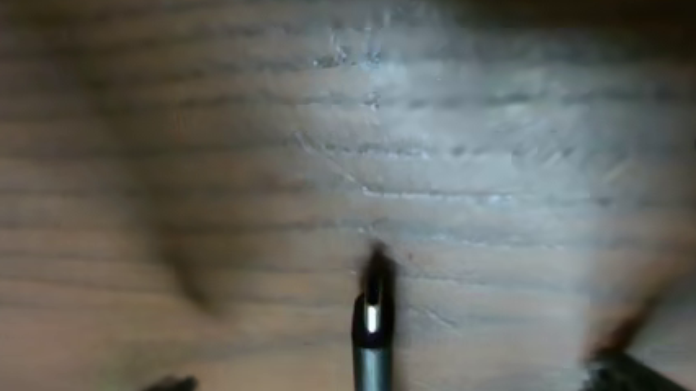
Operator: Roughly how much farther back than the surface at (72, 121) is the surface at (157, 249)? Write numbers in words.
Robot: two centimetres
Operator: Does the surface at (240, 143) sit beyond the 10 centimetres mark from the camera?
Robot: no
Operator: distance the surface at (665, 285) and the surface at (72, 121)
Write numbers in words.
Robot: eight centimetres
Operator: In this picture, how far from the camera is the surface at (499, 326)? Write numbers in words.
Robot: nine centimetres
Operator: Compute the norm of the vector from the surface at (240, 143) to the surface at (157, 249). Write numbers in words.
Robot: three centimetres
